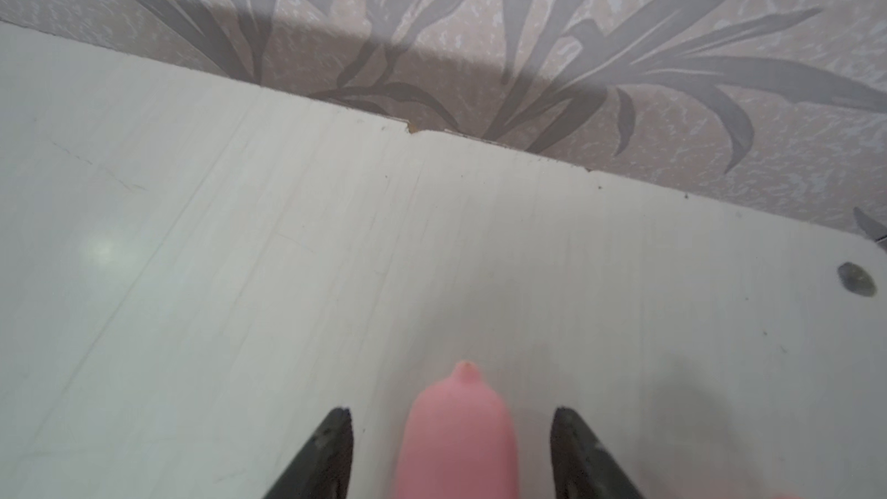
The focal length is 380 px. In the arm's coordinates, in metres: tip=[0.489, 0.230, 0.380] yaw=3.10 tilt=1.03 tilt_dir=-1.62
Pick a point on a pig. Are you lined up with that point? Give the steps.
Pig: pixel (456, 451)
Going straight down, the gripper lands at: (442, 425)
Offset right in the image ≈ 0.002 m
Offset up in the image ≈ -0.006 m
Image right, in the arm's axes = (cos(yaw), sin(yaw)) = (cos(3.10), sin(3.10)) = (-0.999, 0.042)
Image up, in the arm's axes = (-sin(yaw), cos(yaw)) = (-0.042, -0.999)
Move = offset right * image right + offset up * image up = 0.002 * (-0.999, 0.042) + (-0.006) * (-0.042, -0.999) = (-0.002, 0.006) m
New position = tip + move = (0.489, 0.230) + (-0.002, 0.006) = (0.487, 0.236) m
Length of the move = sqrt((-0.002)^2 + 0.006^2) = 0.006 m
Lined up (within 0.02 m)? 0.006 < 0.02, so yes
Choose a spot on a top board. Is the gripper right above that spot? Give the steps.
Top board: pixel (218, 249)
Going straight down, the gripper lands at: (442, 425)
Offset right in the image ≈ -0.080 m
Offset up in the image ≈ 0.054 m
Image right, in the arm's axes = (cos(yaw), sin(yaw)) = (cos(3.10), sin(3.10)) = (-0.999, 0.042)
Image up, in the arm's axes = (-sin(yaw), cos(yaw)) = (-0.042, -0.999)
Move = offset right * image right + offset up * image up = -0.080 * (-0.999, 0.042) + 0.054 * (-0.042, -0.999) = (0.078, -0.057) m
New position = tip + move = (0.489, 0.230) + (0.078, -0.057) = (0.567, 0.173) m
Length of the move = sqrt(0.078^2 + (-0.057)^2) = 0.097 m
Lined up (within 0.02 m)? 0.097 >= 0.02, so no
